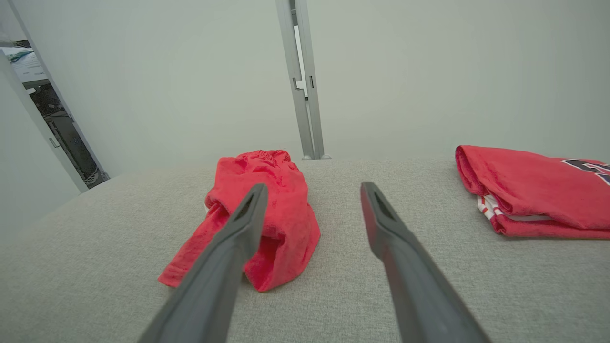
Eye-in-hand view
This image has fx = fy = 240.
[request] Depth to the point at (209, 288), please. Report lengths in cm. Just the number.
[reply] 6.2
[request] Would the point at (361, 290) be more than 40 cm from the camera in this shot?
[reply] Nope
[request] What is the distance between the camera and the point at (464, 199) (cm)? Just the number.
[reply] 30.5
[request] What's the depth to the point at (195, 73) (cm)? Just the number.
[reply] 78.4
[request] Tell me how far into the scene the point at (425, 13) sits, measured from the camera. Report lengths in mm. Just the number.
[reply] 577
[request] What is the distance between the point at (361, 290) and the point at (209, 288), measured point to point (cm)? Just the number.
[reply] 19.2
